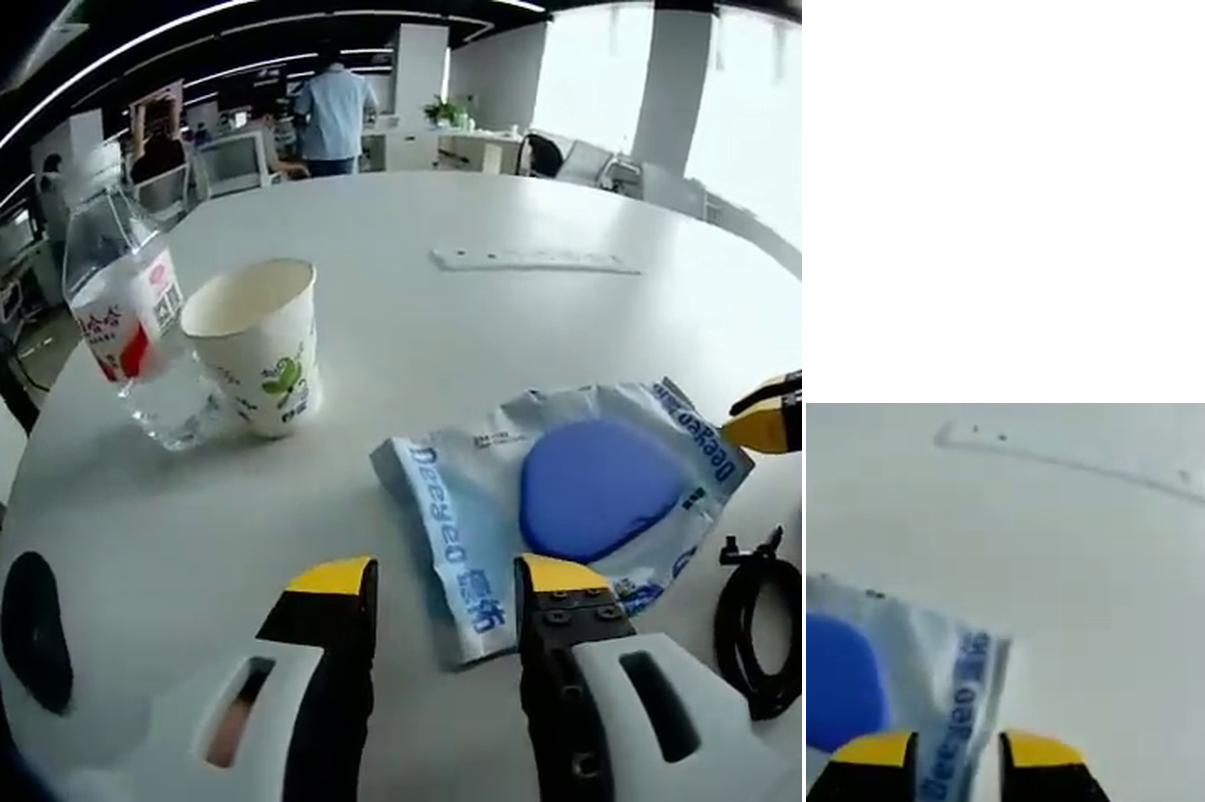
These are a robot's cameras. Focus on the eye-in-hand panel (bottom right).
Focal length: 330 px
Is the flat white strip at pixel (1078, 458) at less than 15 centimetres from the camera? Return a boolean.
false
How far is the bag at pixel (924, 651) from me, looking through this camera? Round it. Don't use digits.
seventeen centimetres
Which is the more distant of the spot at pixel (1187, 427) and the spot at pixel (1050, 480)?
the spot at pixel (1187, 427)
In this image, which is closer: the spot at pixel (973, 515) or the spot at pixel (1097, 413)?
the spot at pixel (973, 515)
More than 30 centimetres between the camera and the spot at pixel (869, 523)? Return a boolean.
false
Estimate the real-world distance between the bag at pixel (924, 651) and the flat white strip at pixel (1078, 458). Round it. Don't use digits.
twenty-four centimetres
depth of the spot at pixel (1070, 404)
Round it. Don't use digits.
thirty-eight centimetres
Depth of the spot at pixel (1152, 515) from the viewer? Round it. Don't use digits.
twenty-six centimetres
